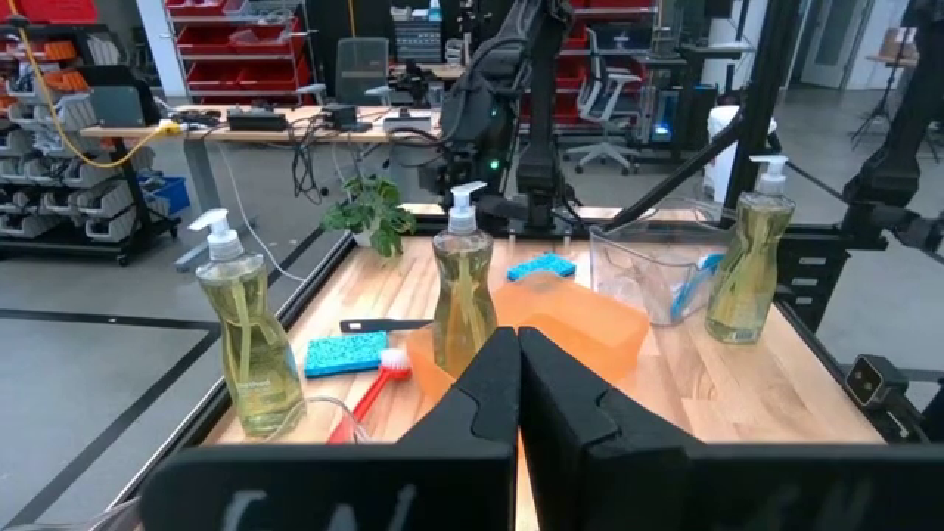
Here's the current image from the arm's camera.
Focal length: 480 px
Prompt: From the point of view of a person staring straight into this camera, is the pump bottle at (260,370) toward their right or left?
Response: Right

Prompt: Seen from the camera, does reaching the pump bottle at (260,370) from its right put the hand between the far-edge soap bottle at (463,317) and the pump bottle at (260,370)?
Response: Yes

